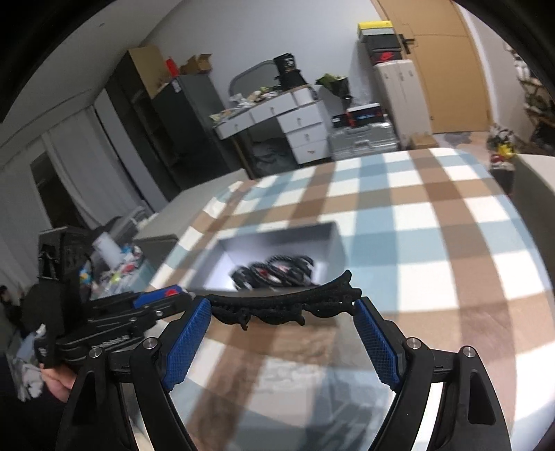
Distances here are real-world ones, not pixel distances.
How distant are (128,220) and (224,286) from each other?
68.94 inches

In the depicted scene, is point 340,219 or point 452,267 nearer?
point 452,267

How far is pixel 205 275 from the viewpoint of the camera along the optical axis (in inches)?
11.17

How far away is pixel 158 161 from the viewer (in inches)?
89.46

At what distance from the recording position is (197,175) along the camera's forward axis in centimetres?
217.5

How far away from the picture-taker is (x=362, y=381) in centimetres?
14.6

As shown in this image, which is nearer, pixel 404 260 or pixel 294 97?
pixel 404 260

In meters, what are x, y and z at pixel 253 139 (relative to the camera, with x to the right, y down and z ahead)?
(-0.332, -1.111, 2.154)

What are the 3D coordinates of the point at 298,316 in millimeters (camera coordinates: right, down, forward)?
(8, 41, 111)

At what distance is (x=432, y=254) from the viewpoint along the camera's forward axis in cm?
21.0

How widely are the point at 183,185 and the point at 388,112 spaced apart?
2.394 metres

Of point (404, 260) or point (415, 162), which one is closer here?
point (404, 260)

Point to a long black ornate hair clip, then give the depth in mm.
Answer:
(288, 302), 113 mm

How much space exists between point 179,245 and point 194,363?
1.100 ft

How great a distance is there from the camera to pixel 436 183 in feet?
0.993

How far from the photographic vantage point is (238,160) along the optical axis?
2.083 meters

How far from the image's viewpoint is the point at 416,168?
0.365 metres

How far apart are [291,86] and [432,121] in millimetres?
1365
